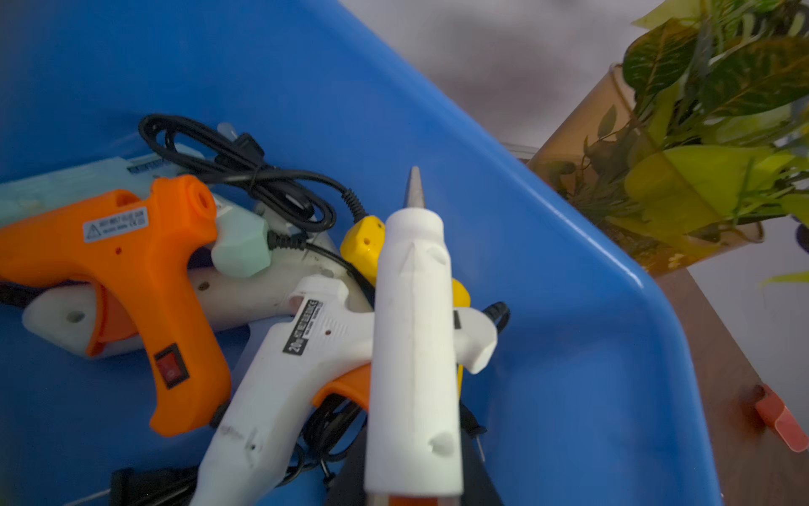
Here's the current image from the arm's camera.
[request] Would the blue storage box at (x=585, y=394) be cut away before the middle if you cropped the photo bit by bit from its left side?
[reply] no
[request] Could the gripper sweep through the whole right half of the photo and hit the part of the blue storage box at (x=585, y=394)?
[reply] yes
